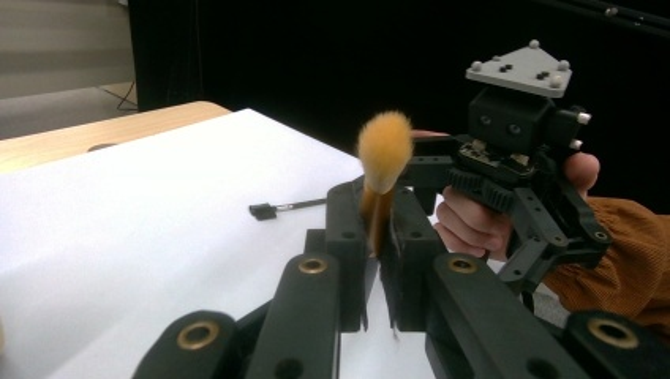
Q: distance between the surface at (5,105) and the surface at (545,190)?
194.1 cm
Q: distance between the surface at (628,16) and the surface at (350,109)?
69.1 cm
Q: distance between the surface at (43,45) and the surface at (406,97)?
132.5 cm
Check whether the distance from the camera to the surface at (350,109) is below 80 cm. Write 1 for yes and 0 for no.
0
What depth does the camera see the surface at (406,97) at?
97.9 cm
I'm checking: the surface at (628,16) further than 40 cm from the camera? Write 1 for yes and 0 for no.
1
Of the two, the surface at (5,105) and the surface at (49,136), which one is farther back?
the surface at (5,105)
